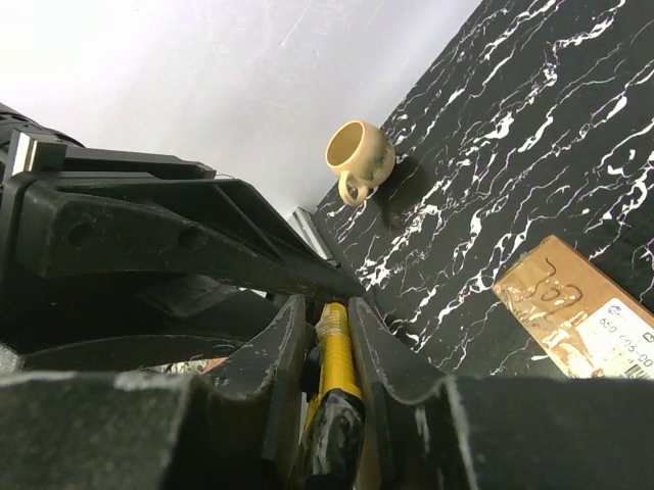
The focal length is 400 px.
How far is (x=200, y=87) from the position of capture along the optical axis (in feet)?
2.17

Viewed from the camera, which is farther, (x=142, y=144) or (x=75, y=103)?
(x=142, y=144)

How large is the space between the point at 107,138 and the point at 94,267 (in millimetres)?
656

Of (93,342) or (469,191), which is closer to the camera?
(93,342)

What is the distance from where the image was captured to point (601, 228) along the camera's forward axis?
0.39 metres

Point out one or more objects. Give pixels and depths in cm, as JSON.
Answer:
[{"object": "beige ceramic mug", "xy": [359, 155], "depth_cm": 59.8}, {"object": "yellow-and-black utility knife", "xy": [333, 362], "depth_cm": 11.0}]

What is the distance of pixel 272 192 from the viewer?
811 millimetres

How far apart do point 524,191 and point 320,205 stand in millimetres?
402

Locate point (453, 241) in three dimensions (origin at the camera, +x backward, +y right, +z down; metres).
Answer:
(-0.512, 0.156, -0.010)

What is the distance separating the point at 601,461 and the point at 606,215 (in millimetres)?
439

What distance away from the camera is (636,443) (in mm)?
30

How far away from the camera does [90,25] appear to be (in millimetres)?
571

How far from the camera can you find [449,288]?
490 millimetres

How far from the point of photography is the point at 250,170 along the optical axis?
771 mm

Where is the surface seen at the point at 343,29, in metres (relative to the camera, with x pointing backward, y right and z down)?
(-0.677, 0.022, -0.376)

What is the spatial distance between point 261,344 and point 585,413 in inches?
2.90

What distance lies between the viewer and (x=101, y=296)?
14.1 centimetres

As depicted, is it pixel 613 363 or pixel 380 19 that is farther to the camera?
pixel 380 19
